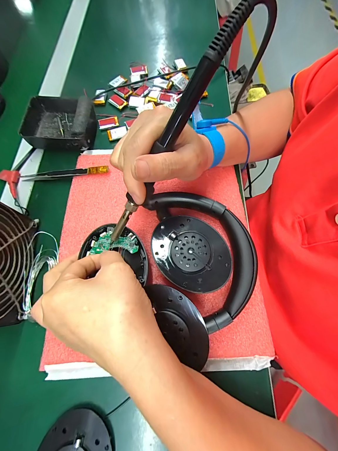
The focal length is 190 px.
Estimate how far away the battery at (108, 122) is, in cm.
31.1
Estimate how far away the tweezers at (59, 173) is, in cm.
26.9
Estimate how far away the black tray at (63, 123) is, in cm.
29.2
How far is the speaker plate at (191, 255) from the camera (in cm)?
20.2
